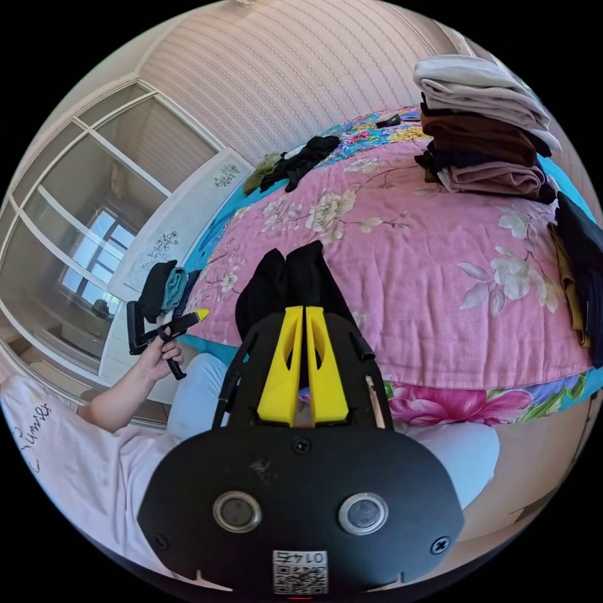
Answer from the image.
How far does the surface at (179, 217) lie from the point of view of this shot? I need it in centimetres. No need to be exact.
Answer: Around 111 centimetres.
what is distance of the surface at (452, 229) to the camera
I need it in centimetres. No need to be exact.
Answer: The camera is 22 centimetres from the surface at (452, 229).
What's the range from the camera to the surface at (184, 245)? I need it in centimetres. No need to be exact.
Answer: Its depth is about 115 centimetres.
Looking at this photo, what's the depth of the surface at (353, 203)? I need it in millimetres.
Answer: Depth: 398 millimetres.
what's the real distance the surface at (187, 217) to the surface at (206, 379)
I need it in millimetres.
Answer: 1357 millimetres
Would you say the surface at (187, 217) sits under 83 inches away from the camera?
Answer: yes
